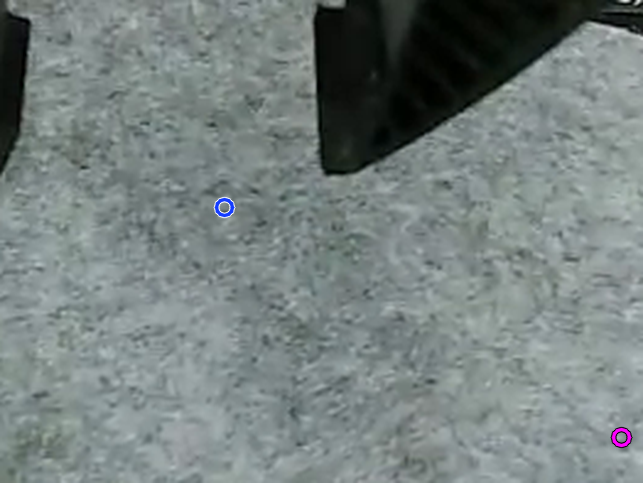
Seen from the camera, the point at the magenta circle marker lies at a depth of 7 inches.
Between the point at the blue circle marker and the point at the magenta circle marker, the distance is 3 inches.
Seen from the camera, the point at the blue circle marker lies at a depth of 8 inches.
